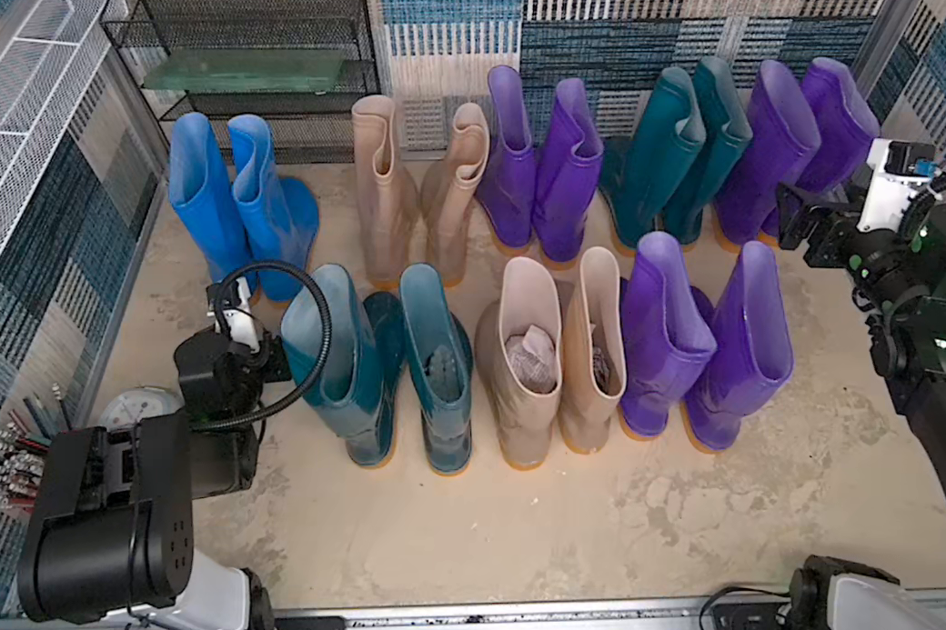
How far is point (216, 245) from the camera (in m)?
0.888
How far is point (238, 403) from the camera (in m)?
0.775
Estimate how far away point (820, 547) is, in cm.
82.7
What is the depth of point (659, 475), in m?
0.878
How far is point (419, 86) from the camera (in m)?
1.162
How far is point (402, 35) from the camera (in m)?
1.092
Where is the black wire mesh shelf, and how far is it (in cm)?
(291, 45), 109.6 cm
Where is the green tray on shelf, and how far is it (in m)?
(187, 70), 0.997 m
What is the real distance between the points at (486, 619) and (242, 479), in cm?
32.8
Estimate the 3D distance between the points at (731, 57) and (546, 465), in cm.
71.8
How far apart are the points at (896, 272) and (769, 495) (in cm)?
36.4
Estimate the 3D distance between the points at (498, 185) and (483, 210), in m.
0.157
